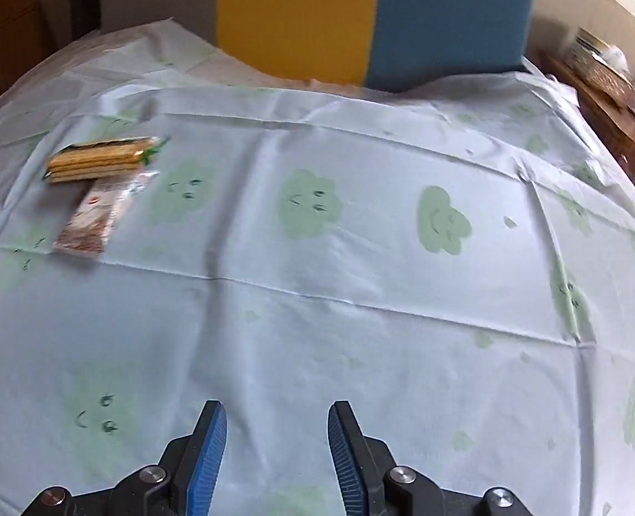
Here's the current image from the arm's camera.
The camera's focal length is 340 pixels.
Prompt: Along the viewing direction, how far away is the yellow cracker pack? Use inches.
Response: 8.4 in.

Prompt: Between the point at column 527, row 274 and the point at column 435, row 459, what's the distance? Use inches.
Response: 6.2 in.

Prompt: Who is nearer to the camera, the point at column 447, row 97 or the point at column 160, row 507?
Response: The point at column 160, row 507.

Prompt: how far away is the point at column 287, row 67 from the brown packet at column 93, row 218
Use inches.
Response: 28.3 in.

